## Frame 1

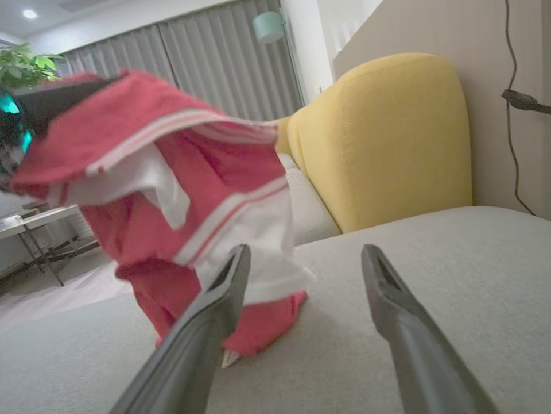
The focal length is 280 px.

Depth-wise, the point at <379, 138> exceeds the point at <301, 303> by 25.8 centimetres.
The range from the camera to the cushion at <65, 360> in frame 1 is 38.1 centimetres.
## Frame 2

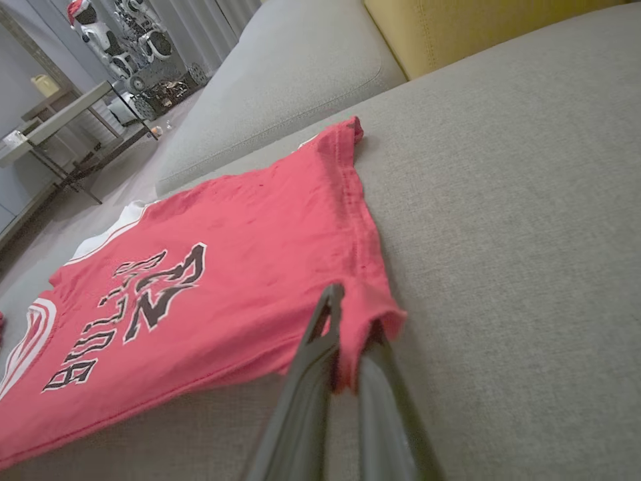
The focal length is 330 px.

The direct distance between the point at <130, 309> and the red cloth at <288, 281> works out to 16.3 centimetres.
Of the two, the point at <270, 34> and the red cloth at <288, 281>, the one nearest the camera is the red cloth at <288, 281>.
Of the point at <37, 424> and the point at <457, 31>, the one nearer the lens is the point at <37, 424>.
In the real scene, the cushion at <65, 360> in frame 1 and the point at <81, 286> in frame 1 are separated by 176.1 centimetres, point to point.
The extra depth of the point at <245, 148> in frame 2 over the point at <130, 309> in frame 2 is 37.8 centimetres.
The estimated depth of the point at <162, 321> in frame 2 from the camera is 24.2 centimetres.
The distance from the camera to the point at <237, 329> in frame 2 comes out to 18.1 centimetres.
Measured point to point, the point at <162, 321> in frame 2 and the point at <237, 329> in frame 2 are 9.3 centimetres apart.
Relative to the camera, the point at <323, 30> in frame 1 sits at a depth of 175.4 centimetres.
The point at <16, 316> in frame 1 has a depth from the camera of 167.0 centimetres.
